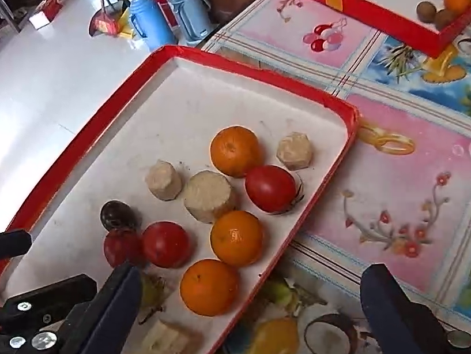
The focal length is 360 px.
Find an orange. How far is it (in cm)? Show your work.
Position in the image: (237, 151)
Opposite edges: (214, 166), (257, 137)
Size in the image = sqrt((257 - 214)^2 + (166 - 137)^2) = 52 px
Real size ≈ 3.7 cm
Depth = focal length * real size / size in the image = 360 * 3.7 / 52 = 25.6 cm
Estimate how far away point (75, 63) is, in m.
1.977
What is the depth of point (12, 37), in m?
2.757
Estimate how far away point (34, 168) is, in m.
1.540
